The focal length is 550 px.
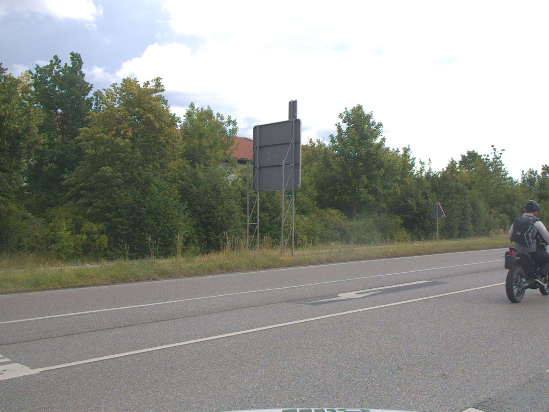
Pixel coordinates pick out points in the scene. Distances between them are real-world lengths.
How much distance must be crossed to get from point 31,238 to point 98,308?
610 inches

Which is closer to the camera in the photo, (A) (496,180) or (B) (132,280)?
(B) (132,280)

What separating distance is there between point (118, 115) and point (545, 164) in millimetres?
49477

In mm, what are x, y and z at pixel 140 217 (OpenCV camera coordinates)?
(-5345, 417, 22385)

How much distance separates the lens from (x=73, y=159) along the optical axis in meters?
28.1

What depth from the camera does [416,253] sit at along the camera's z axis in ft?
74.4

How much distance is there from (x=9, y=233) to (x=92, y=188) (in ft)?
17.2

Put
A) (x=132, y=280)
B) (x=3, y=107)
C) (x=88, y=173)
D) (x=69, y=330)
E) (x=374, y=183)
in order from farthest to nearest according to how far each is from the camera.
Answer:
(x=374, y=183) > (x=88, y=173) > (x=3, y=107) > (x=132, y=280) > (x=69, y=330)

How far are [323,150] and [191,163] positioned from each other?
8748mm

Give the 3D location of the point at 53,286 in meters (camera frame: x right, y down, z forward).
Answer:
(-5.08, 1.76, 12.98)

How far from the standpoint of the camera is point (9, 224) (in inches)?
914

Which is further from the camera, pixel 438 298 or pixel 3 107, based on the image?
pixel 3 107

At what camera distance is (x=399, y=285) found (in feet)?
41.0

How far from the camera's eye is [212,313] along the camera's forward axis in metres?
9.02

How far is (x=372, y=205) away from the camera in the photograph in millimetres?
36134

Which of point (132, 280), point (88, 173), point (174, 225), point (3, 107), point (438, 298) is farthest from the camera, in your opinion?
point (88, 173)

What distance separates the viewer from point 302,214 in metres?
30.0

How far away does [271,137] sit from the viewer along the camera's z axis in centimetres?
2080

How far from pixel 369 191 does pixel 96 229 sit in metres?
18.0

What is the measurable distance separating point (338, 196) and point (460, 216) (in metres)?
9.45

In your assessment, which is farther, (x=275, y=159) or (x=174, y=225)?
(x=174, y=225)

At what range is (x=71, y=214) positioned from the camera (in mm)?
24605

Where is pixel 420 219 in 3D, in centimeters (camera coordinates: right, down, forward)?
(985, 86, 3700)
